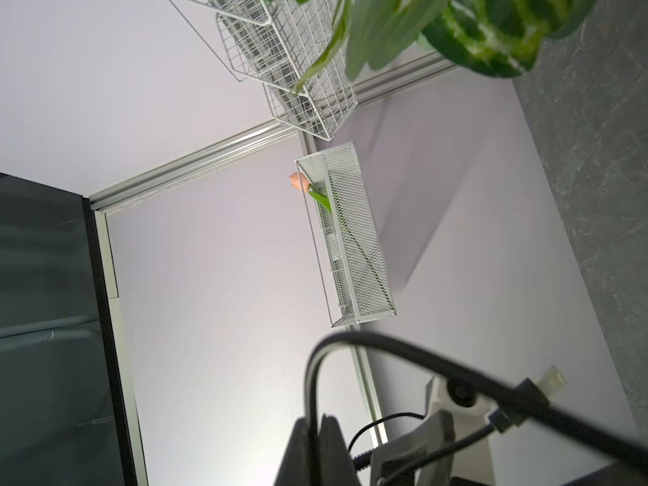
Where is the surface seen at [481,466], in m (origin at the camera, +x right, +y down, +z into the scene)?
(0.095, 0.126, 0.203)

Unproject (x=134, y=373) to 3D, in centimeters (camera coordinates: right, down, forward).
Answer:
(-45.6, 29.1, 77.6)

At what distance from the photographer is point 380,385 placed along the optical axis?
25.44 inches

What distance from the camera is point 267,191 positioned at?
2.407 ft

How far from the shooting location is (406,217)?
66.3 cm

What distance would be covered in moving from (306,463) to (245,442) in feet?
2.382

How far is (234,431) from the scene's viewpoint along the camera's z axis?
0.704 meters

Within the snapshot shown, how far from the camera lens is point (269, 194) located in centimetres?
73.2

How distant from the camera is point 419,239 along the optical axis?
653mm

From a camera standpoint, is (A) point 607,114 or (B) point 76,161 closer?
(A) point 607,114

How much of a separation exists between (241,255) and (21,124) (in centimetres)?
43.3

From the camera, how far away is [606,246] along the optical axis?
1.489ft

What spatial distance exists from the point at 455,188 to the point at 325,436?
63.2cm

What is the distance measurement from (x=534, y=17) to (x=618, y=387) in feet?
2.243

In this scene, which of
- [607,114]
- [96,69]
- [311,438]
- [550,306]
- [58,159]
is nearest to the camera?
[311,438]

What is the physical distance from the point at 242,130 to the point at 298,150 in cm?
12.9

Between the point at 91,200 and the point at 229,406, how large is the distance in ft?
1.918

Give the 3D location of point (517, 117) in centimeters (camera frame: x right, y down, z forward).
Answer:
(35.2, -21.2, 62.4)

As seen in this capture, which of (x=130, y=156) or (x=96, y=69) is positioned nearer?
(x=96, y=69)

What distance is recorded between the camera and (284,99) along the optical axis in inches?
24.46

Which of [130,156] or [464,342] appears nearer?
[464,342]

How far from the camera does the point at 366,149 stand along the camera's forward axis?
694 millimetres

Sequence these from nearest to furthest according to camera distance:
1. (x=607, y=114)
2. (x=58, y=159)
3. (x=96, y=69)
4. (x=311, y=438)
(x=311, y=438), (x=607, y=114), (x=96, y=69), (x=58, y=159)
